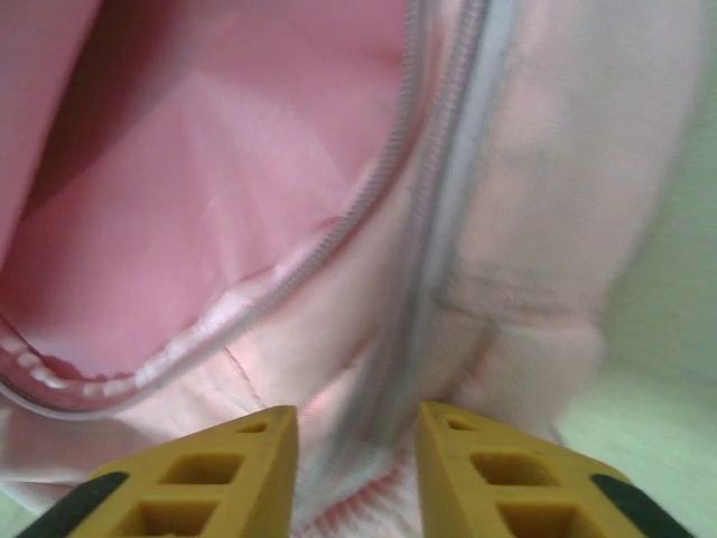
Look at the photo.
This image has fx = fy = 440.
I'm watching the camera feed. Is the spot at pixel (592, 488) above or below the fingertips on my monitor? The spot at pixel (592, 488) appears below the fingertips in the 2D image.
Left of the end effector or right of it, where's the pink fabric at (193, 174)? That's left.
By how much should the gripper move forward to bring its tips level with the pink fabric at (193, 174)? Something like 7.4 cm.
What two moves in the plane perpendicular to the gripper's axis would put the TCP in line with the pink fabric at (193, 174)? It's 5.5 cm to the left and 3.4 cm up.
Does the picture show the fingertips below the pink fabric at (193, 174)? Yes.
